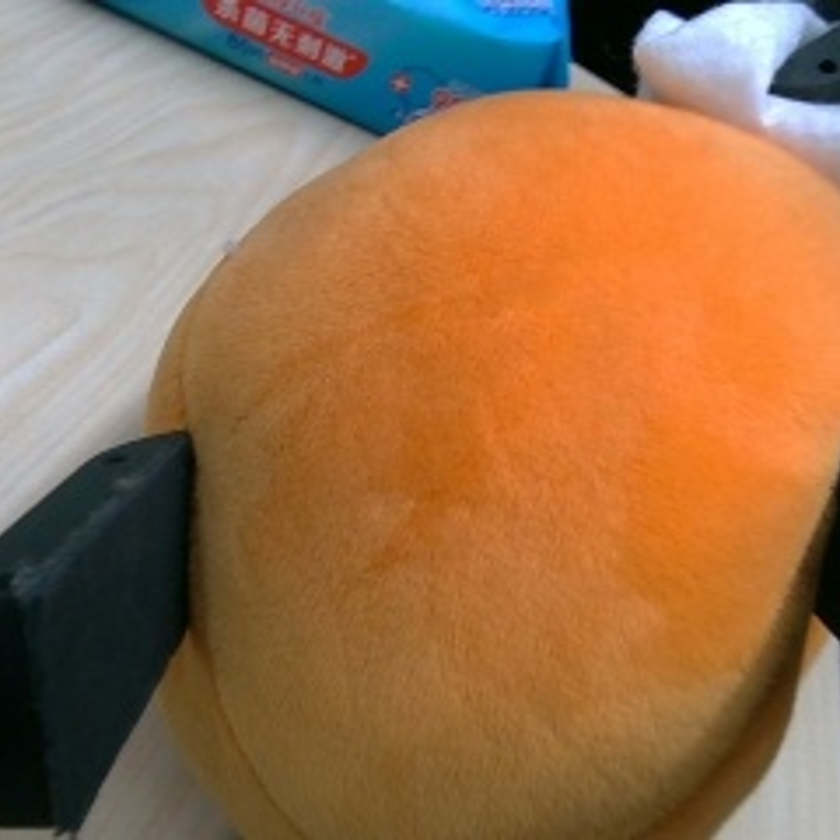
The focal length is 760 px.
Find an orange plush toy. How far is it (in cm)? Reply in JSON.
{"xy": [537, 358], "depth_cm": 7.9}
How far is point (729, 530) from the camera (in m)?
0.078
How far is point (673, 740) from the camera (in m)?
0.078
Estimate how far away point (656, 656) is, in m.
0.076
